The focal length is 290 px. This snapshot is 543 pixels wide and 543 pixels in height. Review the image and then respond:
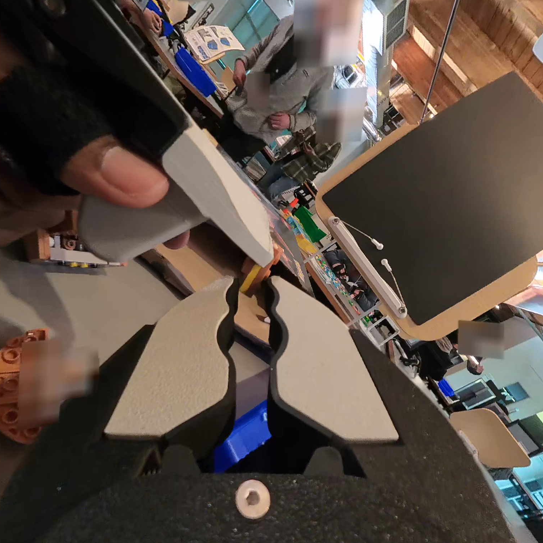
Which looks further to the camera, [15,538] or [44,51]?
[44,51]

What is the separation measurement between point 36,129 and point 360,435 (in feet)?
0.36

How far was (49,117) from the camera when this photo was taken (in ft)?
0.25

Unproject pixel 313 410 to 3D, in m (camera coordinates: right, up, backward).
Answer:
(0.010, -0.034, -0.067)

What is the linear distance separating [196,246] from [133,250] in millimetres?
296

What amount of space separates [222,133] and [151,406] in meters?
2.39

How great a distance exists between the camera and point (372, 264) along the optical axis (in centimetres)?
52.8

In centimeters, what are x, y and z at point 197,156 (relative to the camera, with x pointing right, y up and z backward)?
(-2.3, 3.5, -9.1)

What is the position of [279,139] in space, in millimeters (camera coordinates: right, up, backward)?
(51, 937, -2200)

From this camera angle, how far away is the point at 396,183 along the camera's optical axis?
54.0cm

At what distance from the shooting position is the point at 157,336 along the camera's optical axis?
86 millimetres

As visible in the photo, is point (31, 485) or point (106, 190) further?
point (106, 190)

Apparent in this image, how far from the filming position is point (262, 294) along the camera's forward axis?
467 millimetres

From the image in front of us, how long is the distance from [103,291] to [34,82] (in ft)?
0.58

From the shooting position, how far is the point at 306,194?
2.95 m

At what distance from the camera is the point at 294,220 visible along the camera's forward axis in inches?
73.88

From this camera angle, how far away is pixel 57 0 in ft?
0.24

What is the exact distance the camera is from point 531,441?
2013 millimetres

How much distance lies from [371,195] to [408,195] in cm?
6.1

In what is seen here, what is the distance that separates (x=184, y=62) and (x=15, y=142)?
2619 mm
